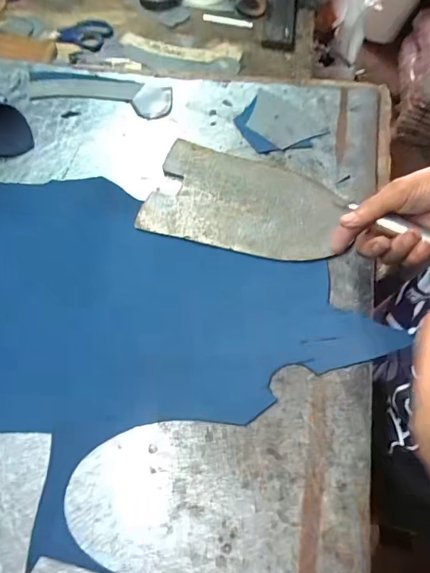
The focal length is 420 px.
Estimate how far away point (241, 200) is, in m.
0.54
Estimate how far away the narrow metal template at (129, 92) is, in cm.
63.5
